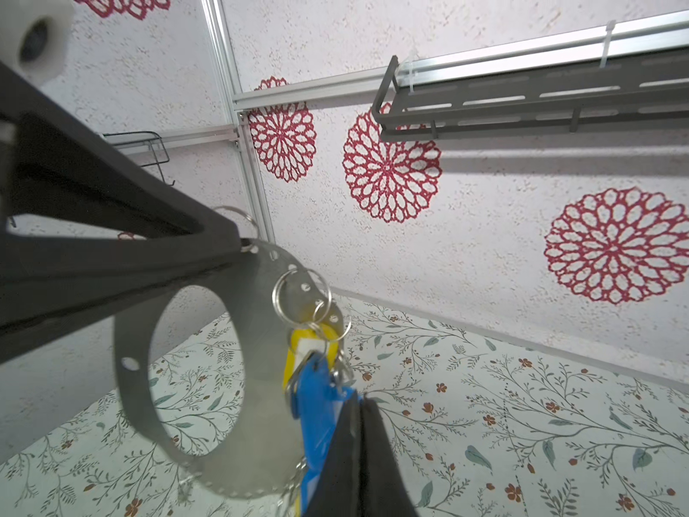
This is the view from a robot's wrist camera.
**I need to know which is nearer the camera, pixel (630, 361) or pixel (116, 408).**
pixel (630, 361)

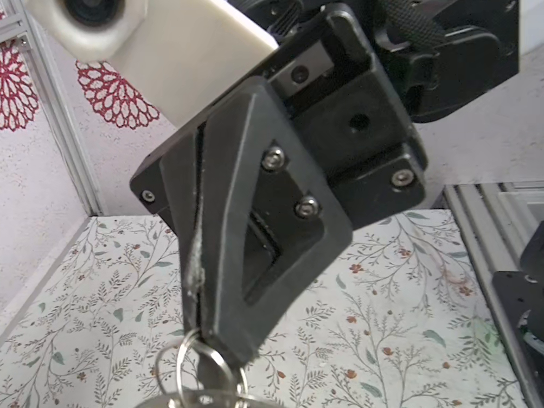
**I need to know which is nearer the camera, pixel (295, 191) or pixel (130, 101).**
pixel (295, 191)

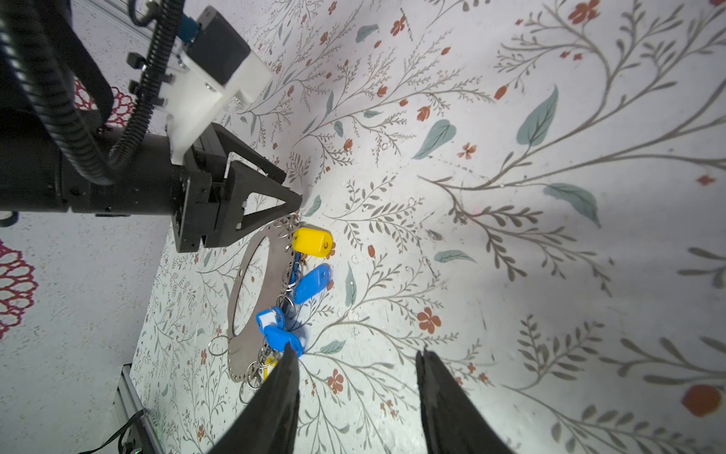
**I need to know which is nearer the camera, pixel (312, 76) or pixel (442, 125).**
pixel (442, 125)

